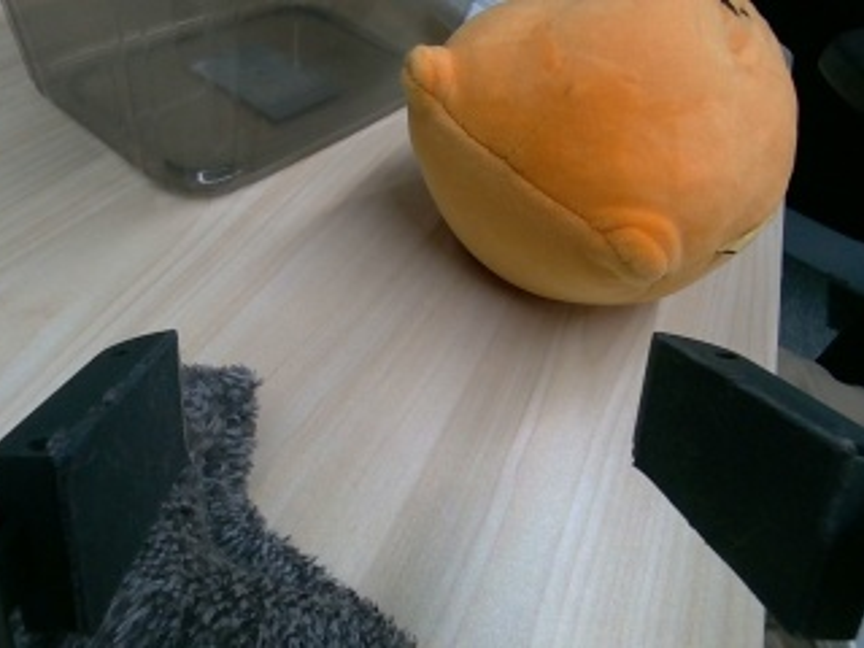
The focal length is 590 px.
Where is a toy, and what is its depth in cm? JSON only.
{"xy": [598, 133], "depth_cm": 17.1}
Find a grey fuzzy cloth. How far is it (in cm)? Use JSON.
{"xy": [220, 579], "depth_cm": 11.7}
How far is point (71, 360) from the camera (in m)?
0.187
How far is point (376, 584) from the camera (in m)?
0.157
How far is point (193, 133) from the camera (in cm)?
22.4
